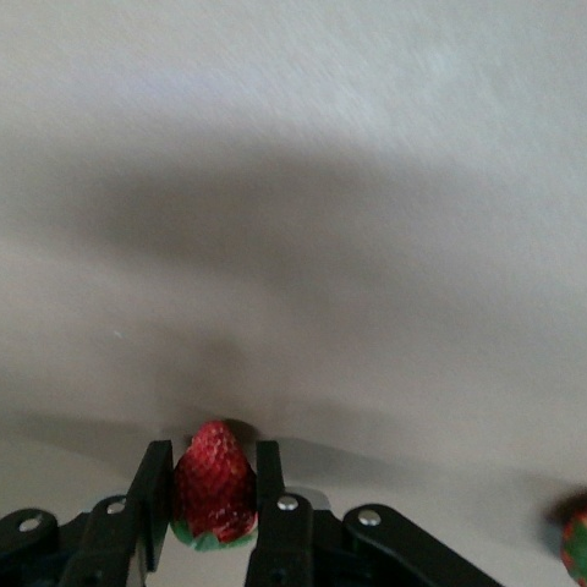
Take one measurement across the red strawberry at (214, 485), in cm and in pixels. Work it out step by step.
Actual size ≈ 3.5 cm
Edge pixels: (213, 421), (216, 538)
Size in pixels = √((216 - 213)² + (538 - 421)²) = 117 px
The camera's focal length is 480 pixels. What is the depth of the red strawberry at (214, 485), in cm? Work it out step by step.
Distance = focal length · actual size / size in pixels = 480 · 3.5 / 117 = 14.4 cm
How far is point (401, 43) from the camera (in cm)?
12.3
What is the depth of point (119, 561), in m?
0.09
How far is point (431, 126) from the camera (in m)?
0.13
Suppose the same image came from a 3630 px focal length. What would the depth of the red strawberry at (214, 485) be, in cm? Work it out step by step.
Distance = focal length · actual size / size in pixels = 3630 · 3.5 / 117 = 108.6 cm
